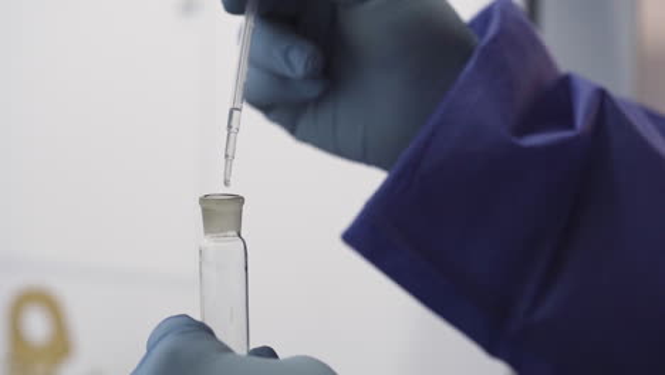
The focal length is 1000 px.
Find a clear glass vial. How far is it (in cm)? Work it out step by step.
Location: (225, 270)
Opposite edges: (219, 195), (235, 351)
Apparent size = √((235 − 219)² + (351 − 195)²) = 157 px
Physical size ≈ 5.8 cm
Distance from the camera = focal length × physical size / apparent size = 1000 × 5.8 / 157 = 36.9 cm
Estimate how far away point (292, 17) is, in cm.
47.9
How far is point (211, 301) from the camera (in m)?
0.37
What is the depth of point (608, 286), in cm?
46.2
